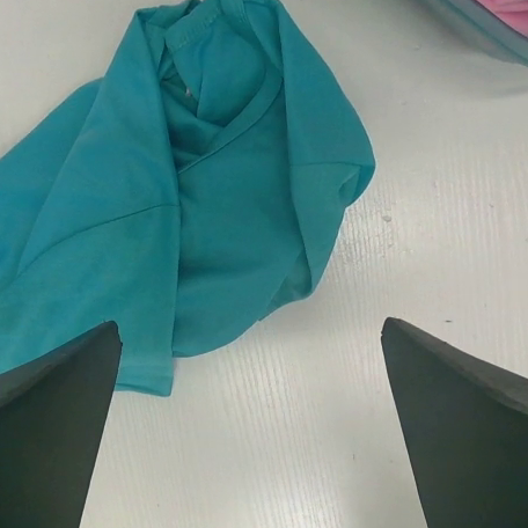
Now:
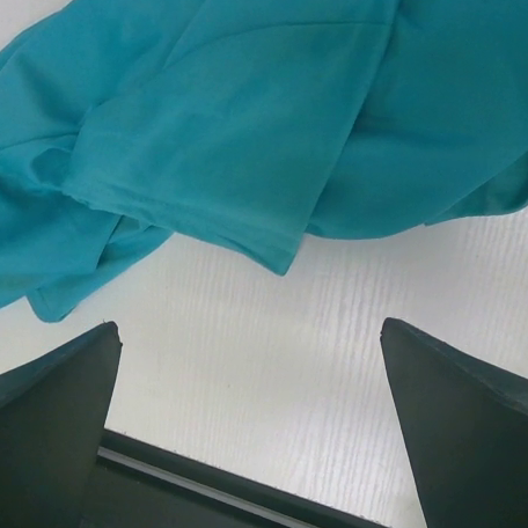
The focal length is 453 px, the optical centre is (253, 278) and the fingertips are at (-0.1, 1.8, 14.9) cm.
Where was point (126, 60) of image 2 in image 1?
out of view
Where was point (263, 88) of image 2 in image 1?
[103, 267]
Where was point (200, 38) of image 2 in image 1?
[42, 246]
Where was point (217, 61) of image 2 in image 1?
[60, 259]
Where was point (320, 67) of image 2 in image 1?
[140, 242]
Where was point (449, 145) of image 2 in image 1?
[248, 267]
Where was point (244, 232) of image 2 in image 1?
[126, 374]
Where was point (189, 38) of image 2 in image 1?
[32, 247]
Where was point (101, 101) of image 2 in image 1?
out of view
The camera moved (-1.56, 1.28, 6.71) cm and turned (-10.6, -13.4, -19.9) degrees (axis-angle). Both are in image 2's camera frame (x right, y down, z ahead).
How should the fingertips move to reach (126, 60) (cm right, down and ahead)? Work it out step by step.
Match in image 1: out of view, so can't triangulate
Estimated depth ~ 25.2 cm
Right of the camera = (x - centre x) * depth / focal length = (126 - 253) * 25.2 / 453 = -7.1 cm
Down from the camera = (y - centre y) * depth / focal length = (60 - 278) * 25.2 / 453 = -12.1 cm
Offset = (right, down, depth) - fingertips = (-7.1, -12.1, 25.2) - (-0.1, 1.8, 14.9) = (-7.0, -13.9, 10.3) cm
Between the fingers? no
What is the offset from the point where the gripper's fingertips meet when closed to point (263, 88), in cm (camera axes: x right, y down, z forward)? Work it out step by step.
Match in image 1: (103, 267)
Lens distortion: small
With the camera's turn undone = (103, 267) rotated by (10.6, 13.4, 19.9) degrees = (236, 153)
Parallax in y = 153 - 88 = 65 px
Pixels from centre = 153 - 278 = -125 px
Depth = (focal length * move down - pixels from centre * move ahead) / parallax = (453 * 1.28 - (-125) * 6.71) / 65 = (579.84 - (-838.75)) / 65 = 1418.59 / 65 = 21.8 cm
Right of the camera = (x - centre x) * depth / focal length = (263 - 253) * 21.8 / 453 = 0.5 cm
Down from the camera = (y - centre y) * depth / focal length = (88 - 278) * 21.8 / 453 = -9.1 cm
Offset = (right, down, depth) - fingertips = (0.5, -9.1, 21.8) - (-0.1, 1.8, 14.9) = (0.6, -10.9, 6.9) cm
Between the fingers? no
